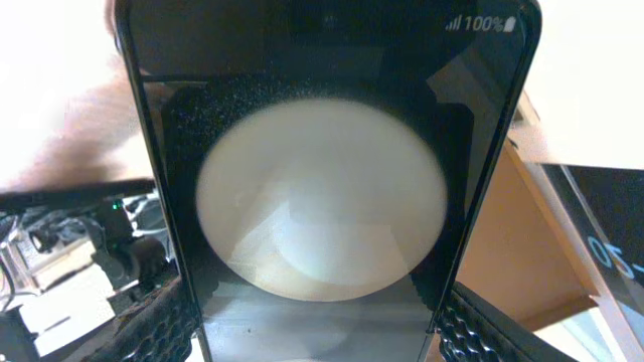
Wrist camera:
Query: Tell me how far into the scene the spot at (410, 147) sits, measured from the camera.
Result: Approx. 66 mm
Query: Which of the spot at (155, 256) and the spot at (518, 209) is at the greater distance from the camera?
Result: The spot at (518, 209)
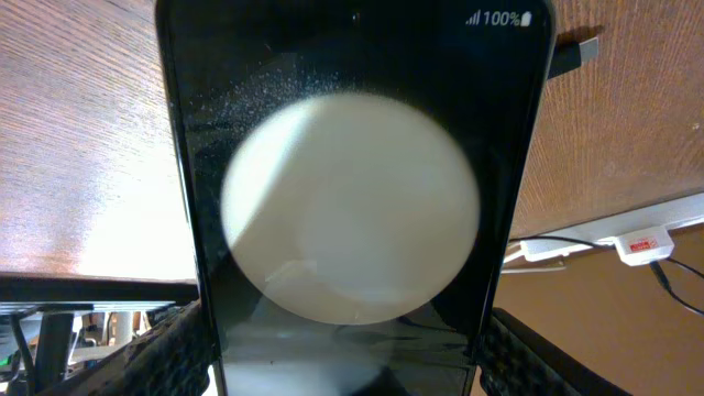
Query: Tell me how far into the scene the spot at (343, 218) sits, measured from the camera.
Result: Approx. 73 mm
Query: Which of the spot at (163, 95) and the spot at (602, 78) is at the greater distance from the camera?
Result: The spot at (602, 78)
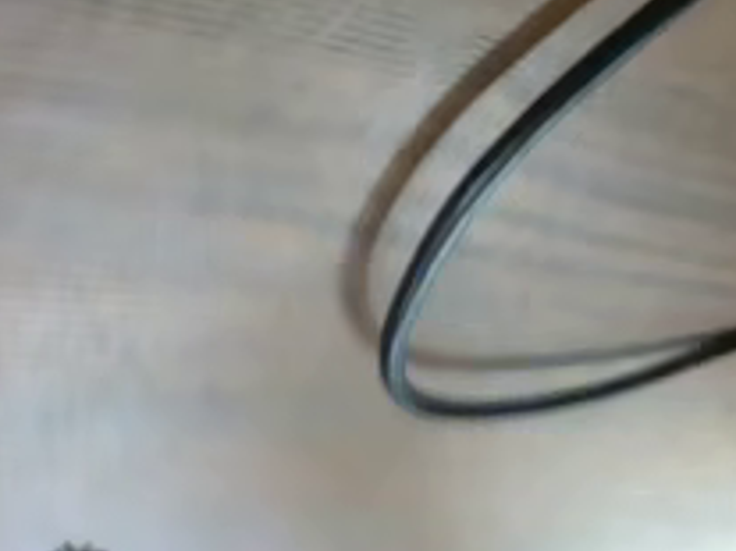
Query: Tell me how far into the scene the spot at (286, 350) sits, measured from the camera.
Result: Approx. 216 mm
Query: Which of the spot at (12, 183) and the spot at (293, 296) is at the greater distance from the camera?
Result: The spot at (293, 296)
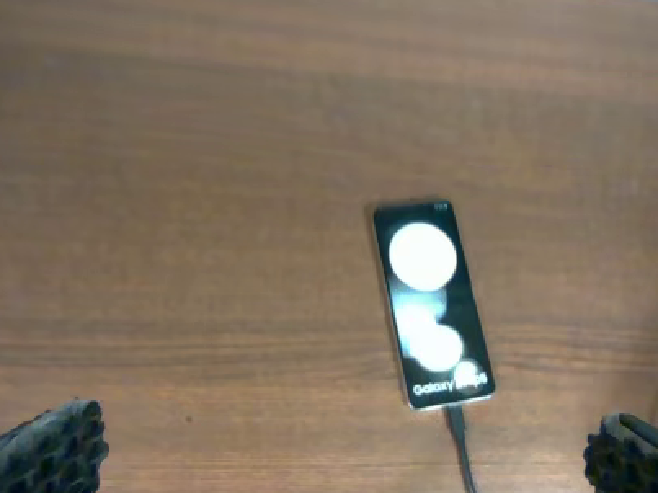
Query: Tell me how far into the scene the spot at (647, 131) sits, measured from the camera.
Result: Approx. 508 mm
Query: Which of the spot at (493, 260) and the spot at (644, 49) is at the greater distance from the camera?
Result: The spot at (644, 49)
